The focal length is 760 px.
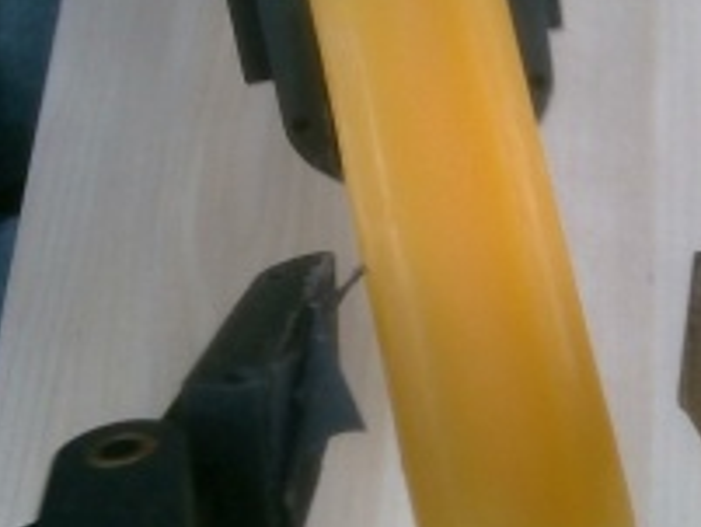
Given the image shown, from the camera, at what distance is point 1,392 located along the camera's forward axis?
0.220 metres

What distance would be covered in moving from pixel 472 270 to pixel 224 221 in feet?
0.441

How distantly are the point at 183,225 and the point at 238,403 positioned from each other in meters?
0.163

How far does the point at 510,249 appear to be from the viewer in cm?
10.7

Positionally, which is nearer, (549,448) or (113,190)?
(549,448)

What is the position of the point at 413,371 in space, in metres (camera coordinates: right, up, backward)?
(0.009, -0.015, -0.107)

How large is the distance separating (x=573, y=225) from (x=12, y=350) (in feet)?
0.546

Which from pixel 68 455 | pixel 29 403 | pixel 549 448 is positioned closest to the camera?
pixel 68 455

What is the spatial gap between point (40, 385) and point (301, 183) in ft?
0.301

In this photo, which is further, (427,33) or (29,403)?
(29,403)

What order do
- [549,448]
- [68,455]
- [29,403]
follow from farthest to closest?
1. [29,403]
2. [549,448]
3. [68,455]

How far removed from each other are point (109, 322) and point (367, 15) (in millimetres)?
143

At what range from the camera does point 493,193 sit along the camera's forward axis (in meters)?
0.108

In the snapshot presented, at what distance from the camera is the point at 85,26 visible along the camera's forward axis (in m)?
0.237

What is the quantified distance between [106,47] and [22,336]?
8.8 cm

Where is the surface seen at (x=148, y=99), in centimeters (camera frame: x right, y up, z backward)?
(-5.9, 4.9, -23.4)

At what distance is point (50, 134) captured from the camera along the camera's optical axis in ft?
0.760

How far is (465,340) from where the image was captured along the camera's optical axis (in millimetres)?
106

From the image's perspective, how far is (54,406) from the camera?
0.723 ft

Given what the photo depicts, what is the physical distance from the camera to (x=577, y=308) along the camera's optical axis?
0.107 metres

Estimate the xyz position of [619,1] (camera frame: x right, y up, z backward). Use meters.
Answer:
(0.089, 0.087, -0.242)

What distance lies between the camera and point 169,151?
23.2 centimetres

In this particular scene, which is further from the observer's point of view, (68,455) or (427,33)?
(427,33)
